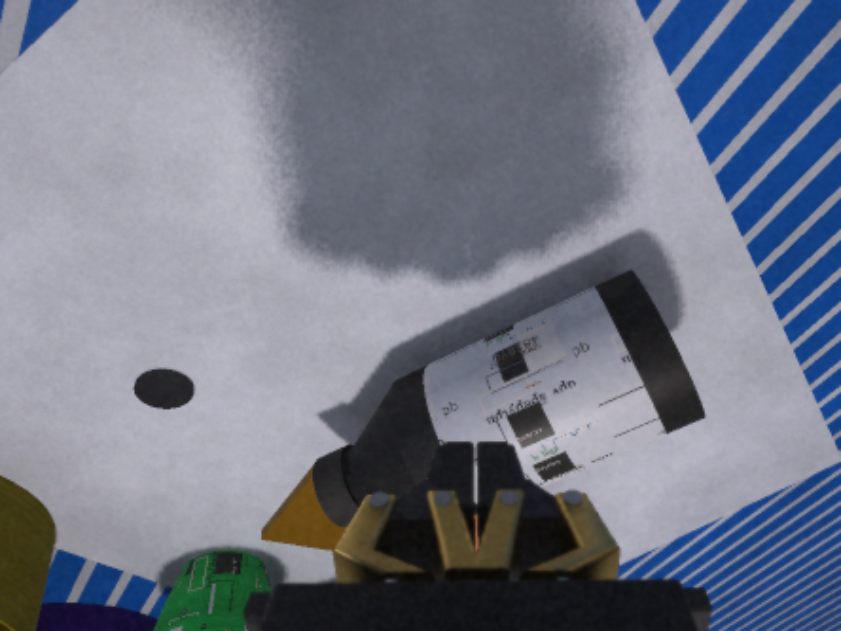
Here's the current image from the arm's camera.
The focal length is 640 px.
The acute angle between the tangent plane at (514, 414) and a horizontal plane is 50°.
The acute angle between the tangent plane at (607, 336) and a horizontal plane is 72°.
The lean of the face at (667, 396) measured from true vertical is 72°.
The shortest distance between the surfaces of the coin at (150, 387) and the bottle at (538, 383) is 55 millimetres.
